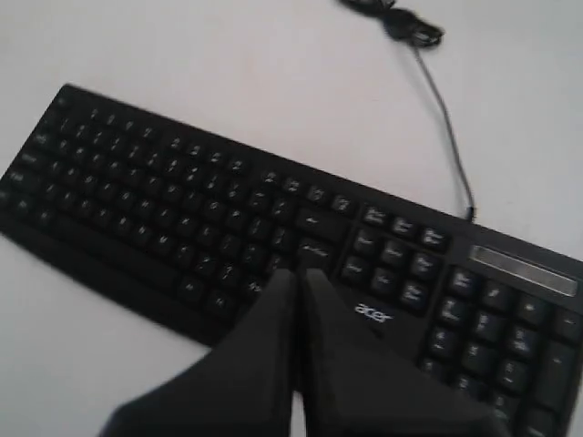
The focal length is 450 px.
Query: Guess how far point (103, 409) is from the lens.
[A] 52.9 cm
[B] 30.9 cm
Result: [B] 30.9 cm
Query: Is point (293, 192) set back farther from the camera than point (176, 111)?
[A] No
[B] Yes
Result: [A] No
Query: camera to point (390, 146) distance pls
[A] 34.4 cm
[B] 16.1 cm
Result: [A] 34.4 cm
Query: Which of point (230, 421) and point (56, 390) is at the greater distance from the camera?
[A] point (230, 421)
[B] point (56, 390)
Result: [B] point (56, 390)
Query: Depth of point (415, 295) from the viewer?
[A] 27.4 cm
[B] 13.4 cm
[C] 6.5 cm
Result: [A] 27.4 cm
